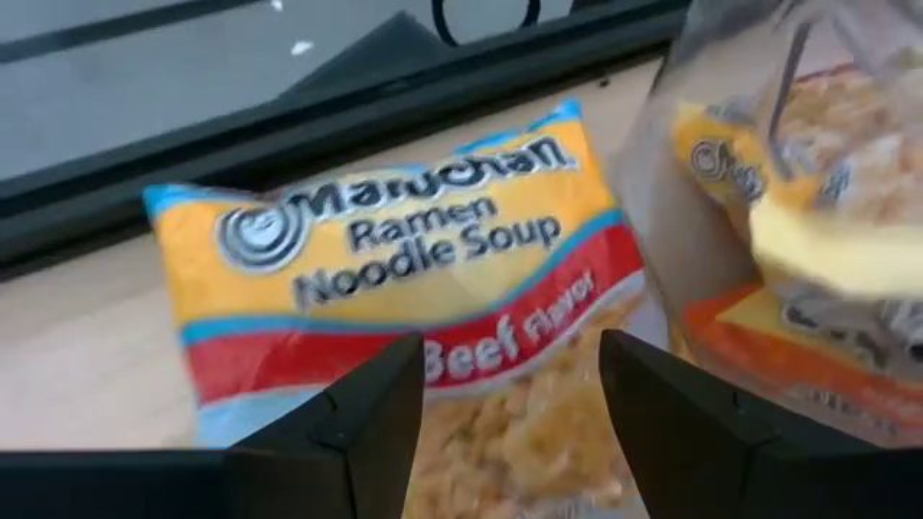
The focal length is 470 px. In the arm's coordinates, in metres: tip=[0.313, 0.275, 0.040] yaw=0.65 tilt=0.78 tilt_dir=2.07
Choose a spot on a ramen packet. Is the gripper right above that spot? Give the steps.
Ramen packet: pixel (418, 289)
Spot straight below the gripper: (501, 354)
Error right in the picture ≈ -0.021 m
Error up in the picture ≈ 0.016 m
Picture right, in the arm's axes = (cos(yaw), sin(yaw)) = (cos(0.65), sin(0.65)) = (0.796, 0.605)
Picture up, in the arm's axes = (-sin(yaw), cos(yaw)) = (-0.605, 0.796)
Move = error right × picture right + error up × picture up = -0.021 × (0.796, 0.605) + 0.016 × (-0.605, 0.796) = (-0.026, 0.000) m
Goal = tip + move = (0.313, 0.275) + (-0.026, 0.000) = (0.287, 0.275) m
Length of the move = √((-0.026)² + 0.000²) = 0.026 m
Lined up (within 0.02 m)? 0.026 ≥ 0.02, so no
